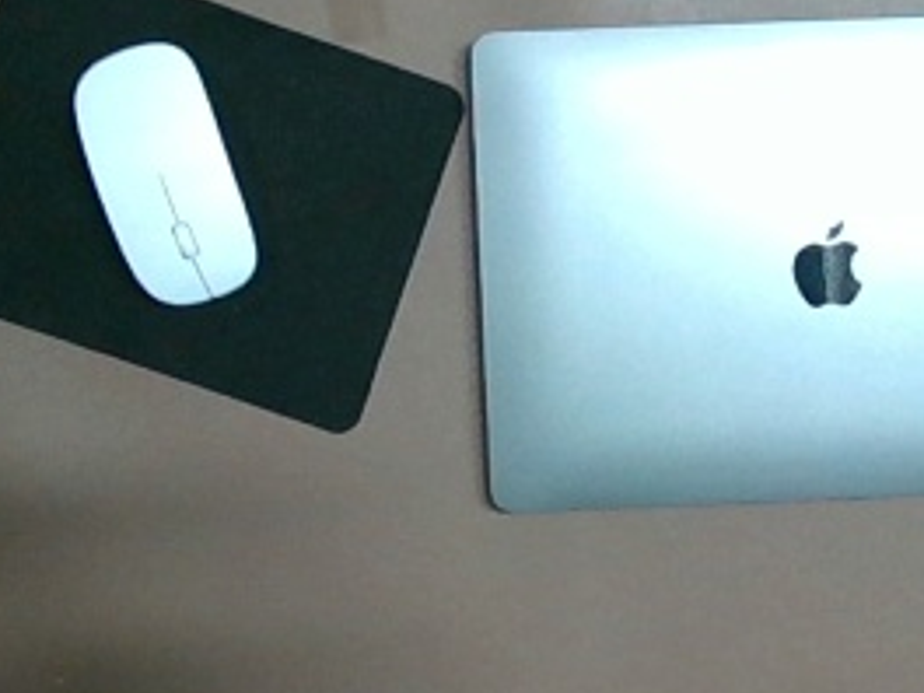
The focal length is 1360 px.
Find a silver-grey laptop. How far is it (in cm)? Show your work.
Pixel: (810, 257)
Endpoints: (814, 21), (832, 497)
Apparent size = √((832 - 814)² + (497 - 21)²) = 476 px
Real size ≈ 21.0 cm
Distance = focal length · real size / apparent size = 1360 · 21.0 / 476 = 60.0 cm
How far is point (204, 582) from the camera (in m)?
0.62
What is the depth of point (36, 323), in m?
0.60
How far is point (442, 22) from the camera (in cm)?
58.9
